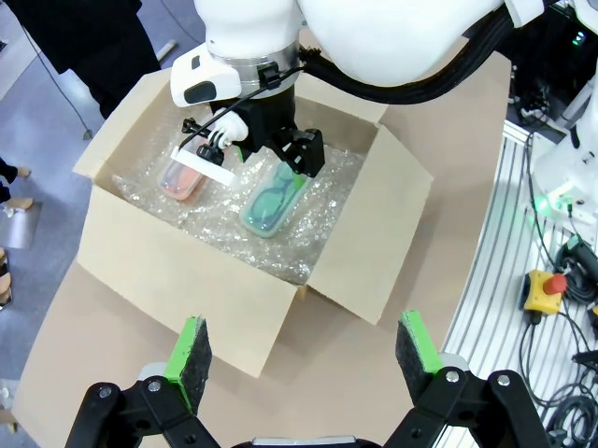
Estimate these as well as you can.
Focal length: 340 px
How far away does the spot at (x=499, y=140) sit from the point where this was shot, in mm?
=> 563 millimeters.
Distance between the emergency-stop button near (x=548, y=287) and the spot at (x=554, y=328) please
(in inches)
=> 5.1 inches.
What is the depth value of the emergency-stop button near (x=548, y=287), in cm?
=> 52.7 centimeters.
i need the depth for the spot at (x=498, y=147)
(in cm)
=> 55.7 centimeters.
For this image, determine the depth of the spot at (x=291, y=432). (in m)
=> 0.409 meters.
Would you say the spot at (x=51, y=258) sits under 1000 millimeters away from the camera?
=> No.
